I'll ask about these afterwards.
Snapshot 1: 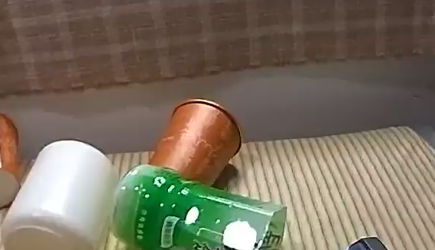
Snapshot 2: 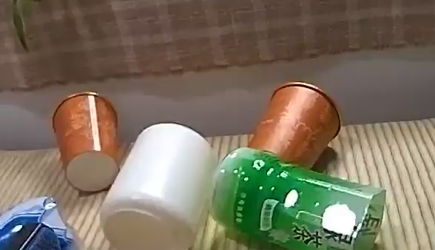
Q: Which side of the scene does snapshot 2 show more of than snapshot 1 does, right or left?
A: left
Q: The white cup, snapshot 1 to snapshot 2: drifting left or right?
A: right
